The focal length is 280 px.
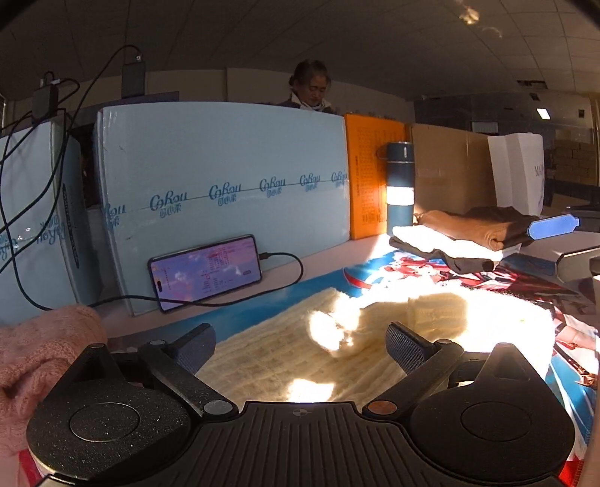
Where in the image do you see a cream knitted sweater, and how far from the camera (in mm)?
[300,360], 201 mm

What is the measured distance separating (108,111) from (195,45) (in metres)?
3.36

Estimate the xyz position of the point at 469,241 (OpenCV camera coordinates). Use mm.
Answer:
(306, -29, 443)

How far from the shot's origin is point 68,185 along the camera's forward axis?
0.27 meters

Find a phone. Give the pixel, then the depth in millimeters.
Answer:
(206, 272), 356 millimeters

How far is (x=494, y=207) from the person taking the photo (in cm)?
53.8

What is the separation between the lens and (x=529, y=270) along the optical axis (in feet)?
1.17

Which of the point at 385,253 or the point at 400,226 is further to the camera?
the point at 400,226

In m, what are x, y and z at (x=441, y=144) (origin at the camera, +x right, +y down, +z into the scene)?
(0.361, -0.292, 0.616)

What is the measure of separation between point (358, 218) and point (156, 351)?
55.7cm

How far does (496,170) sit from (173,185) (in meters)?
0.73

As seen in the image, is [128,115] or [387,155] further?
[387,155]

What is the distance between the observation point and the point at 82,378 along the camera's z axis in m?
0.06

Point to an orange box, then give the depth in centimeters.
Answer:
(368, 176), 58.8 centimeters

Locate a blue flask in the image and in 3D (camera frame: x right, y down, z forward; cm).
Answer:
(400, 191), at (21.8, -14.5, 57.5)

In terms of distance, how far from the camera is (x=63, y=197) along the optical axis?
0.825 feet

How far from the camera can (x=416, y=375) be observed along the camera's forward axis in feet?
0.24

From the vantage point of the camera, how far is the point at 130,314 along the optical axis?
0.31m

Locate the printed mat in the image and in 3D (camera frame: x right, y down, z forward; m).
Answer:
(394, 270), at (0.144, 0.019, 0.416)

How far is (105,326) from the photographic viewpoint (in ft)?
0.93

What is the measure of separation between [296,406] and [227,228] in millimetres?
348

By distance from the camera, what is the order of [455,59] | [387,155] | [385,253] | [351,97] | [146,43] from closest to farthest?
1. [385,253]
2. [387,155]
3. [146,43]
4. [455,59]
5. [351,97]

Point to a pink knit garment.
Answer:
(41,352)
